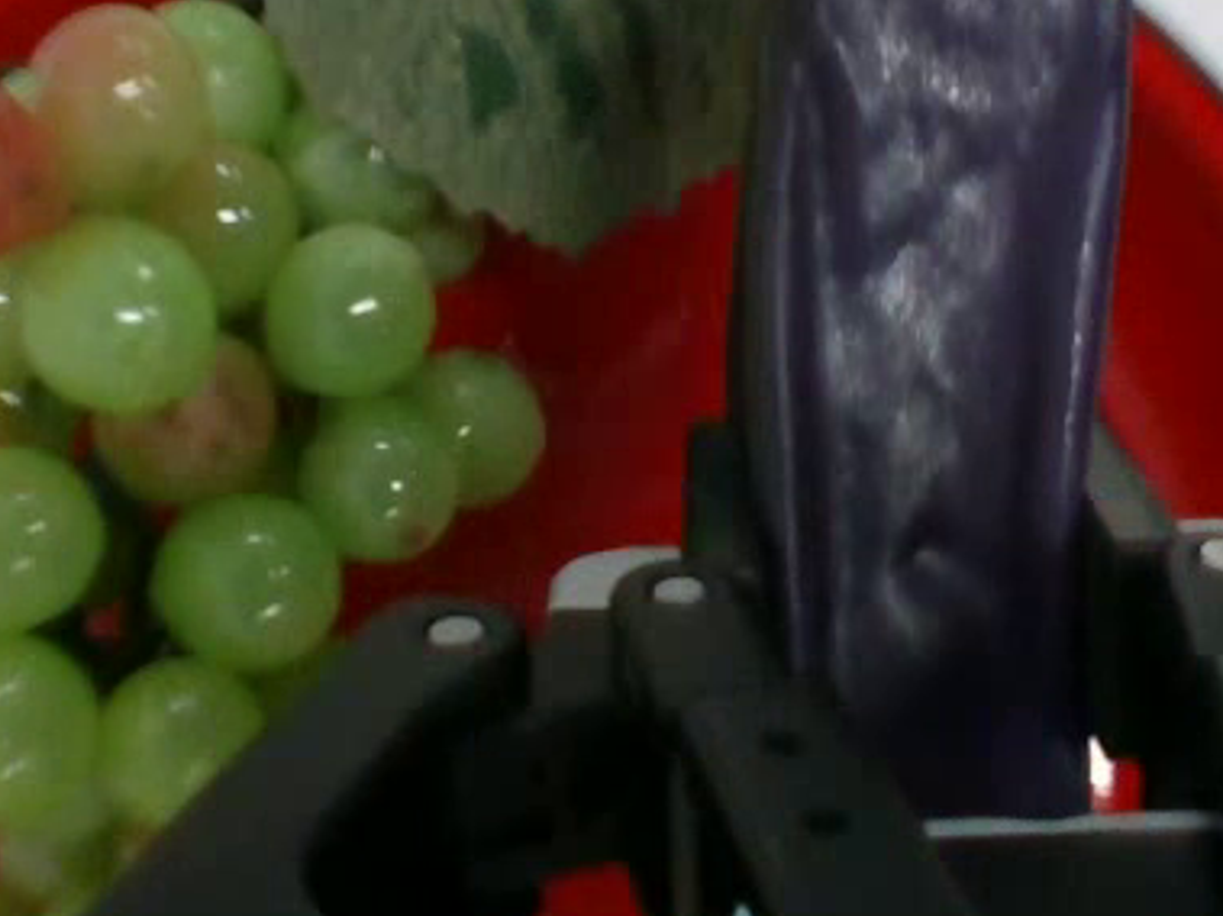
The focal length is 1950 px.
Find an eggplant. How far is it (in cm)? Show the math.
Pixel: (934, 179)
Edge pixels: (736, 254), (1113, 276)
Size in the image = √((1113 − 736)² + (276 − 254)²) = 378 px
Actual size ≈ 3.3 cm
Distance from the camera = focal length × actual size / size in the image = 1950 × 3.3 / 378 = 17.0 cm
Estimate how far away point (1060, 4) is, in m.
0.17
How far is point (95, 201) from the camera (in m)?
0.20
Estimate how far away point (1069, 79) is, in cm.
16.7
